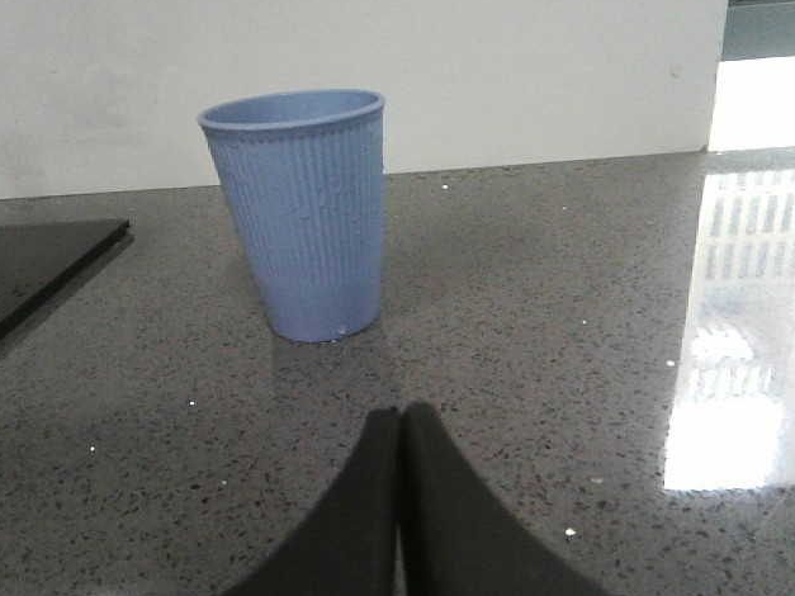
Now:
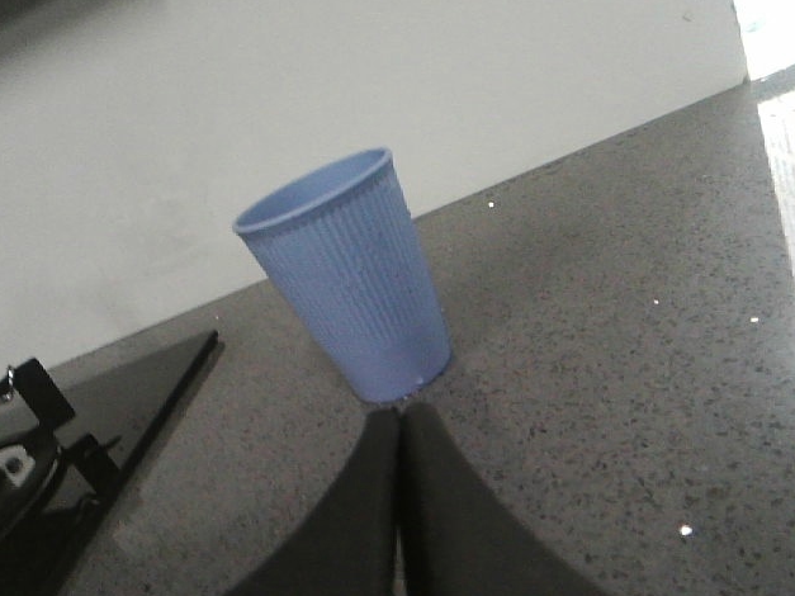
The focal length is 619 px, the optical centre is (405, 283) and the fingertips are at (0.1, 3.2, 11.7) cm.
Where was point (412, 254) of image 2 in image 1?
[374, 207]
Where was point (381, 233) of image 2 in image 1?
[352, 176]
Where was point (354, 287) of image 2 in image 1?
[309, 220]
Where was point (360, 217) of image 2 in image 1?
[338, 153]
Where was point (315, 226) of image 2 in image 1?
[290, 146]
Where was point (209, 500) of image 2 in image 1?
[86, 386]
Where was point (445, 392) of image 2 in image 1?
[365, 349]
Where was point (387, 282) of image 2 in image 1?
[343, 225]
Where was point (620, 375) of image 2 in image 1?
[538, 379]
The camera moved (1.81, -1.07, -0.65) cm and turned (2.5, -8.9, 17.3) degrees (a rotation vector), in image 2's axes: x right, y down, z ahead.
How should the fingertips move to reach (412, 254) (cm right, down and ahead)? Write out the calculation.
Match in image 1: (374, 207)
Lens distortion: small
Without the rotation = (374, 207) rotated by (-2.5, 8.9, -17.3) degrees = (452, 232)
Parallax in x = 452 - 412 = 40 px
Pixels from centre = 452 - 405 = 47 px
Depth = (focal length × move right - pixels from centre × move ahead) / parallax = (619 × 1.81 - 47 × (-0.65)) / 40 = (1120.39 - (-30.55)) / 40 = 1150.94 / 40 = 28.8 cm
Right of the camera = (x - centre x) × depth / focal length = (412 - 405) × 28.8 / 619 = 0.3 cm
Down from the camera = (y - centre y) × depth / focal length = (254 - 283) × 28.8 / 619 = -1.3 cm
From the fingertips = (right, down, depth) - fingertips = (0.3, -1.3, 28.8) - (0.1, 3.2, 11.7) = (0.2, -4.5, 17.1) cm
Would the fingertips close on that exact spot? no
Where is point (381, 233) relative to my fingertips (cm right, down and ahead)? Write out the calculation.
Match in image 1: (352, 176)
Lens distortion: small
Without the rotation = (352, 176) rotated by (-2.5, 8.9, -17.3) degrees = (422, 210)
Parallax in x = 422 - 381 = 41 px
Pixels from centre = 422 - 405 = 17 px
Depth = (focal length × move right - pixels from centre × move ahead) / parallax = (619 × 1.81 - 17 × (-0.65)) / 41 = (1120.39 - (-11.05)) / 41 = 1131.44 / 41 = 27.6 cm
Right of the camera = (x - centre x) × depth / focal length = (381 - 405) × 27.6 / 619 = -1.1 cm
Down from the camera = (y - centre y) × depth / focal length = (233 - 283) × 27.6 / 619 = -2.2 cm
From the fingertips = (right, down, depth) - fingertips = (-1.1, -2.2, 27.6) - (0.1, 3.2, 11.7) = (-1.2, -5.4, 15.9) cm
Would the fingertips close on that exact spot? no
